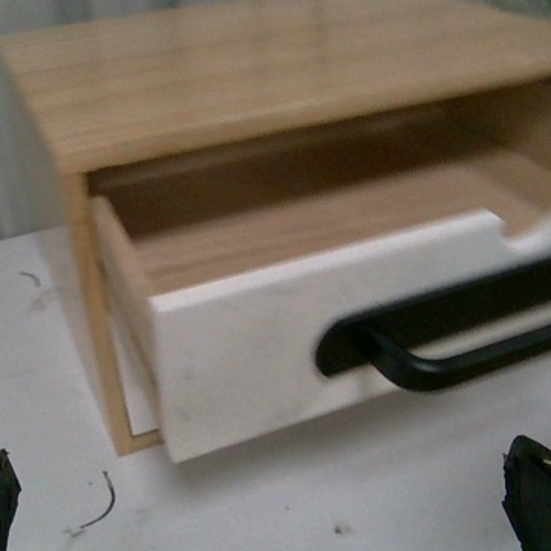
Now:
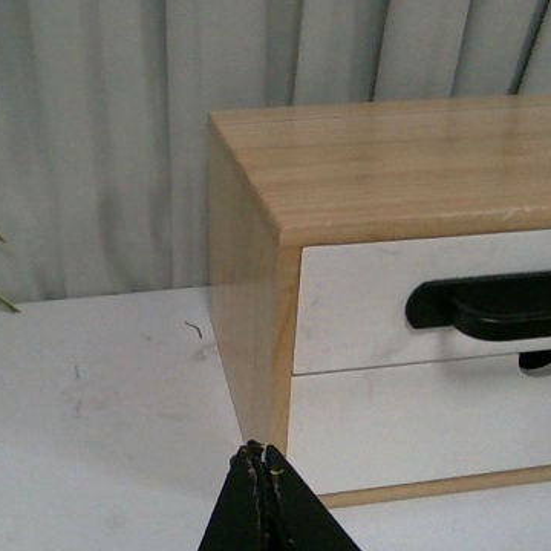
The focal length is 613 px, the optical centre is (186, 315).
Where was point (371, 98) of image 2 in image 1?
[172, 3]
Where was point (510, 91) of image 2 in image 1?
out of view
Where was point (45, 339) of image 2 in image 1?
out of view
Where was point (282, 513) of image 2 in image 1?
on the gripper
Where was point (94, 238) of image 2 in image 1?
out of view
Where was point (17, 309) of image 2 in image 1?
out of view
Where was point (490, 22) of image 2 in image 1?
out of view
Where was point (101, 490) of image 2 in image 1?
out of view
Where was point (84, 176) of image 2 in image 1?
out of view
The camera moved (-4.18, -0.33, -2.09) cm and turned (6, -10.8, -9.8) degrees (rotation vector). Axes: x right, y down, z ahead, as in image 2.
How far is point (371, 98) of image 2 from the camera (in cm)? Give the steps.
Same point in image 1: (172, 3)
Lens distortion: small
With the camera's turn undone = (172, 3) rotated by (-6, 10.8, 9.8) degrees = (333, 86)
Parallax in x = 333 - 371 = -38 px
Pixels from centre = 333 - 186 = 147 px
Depth = (focal length × move right - pixels from centre × move ahead) / parallax = (613 × (-4.18) - 147 × (-2.09)) / (-38) = (-2562.34 - (-307.23)) / (-38) = -2255.11 / (-38) = 59.3 cm
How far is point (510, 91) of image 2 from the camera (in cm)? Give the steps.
Same point in image 1: out of view, so can't triangulate
Depth by eye ≈ 60.2 cm
